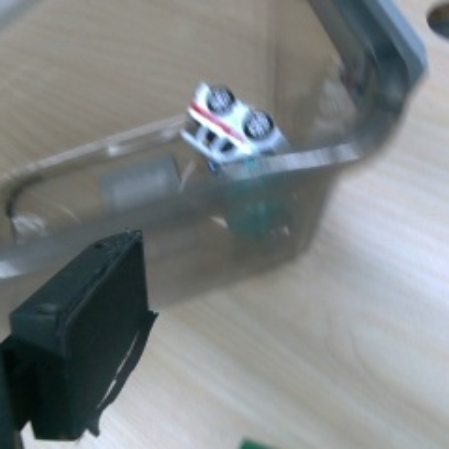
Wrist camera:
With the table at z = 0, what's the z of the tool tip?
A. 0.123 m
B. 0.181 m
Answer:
A. 0.123 m
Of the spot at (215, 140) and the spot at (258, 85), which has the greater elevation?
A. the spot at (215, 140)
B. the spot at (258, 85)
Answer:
A. the spot at (215, 140)
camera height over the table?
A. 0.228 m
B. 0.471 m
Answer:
A. 0.228 m
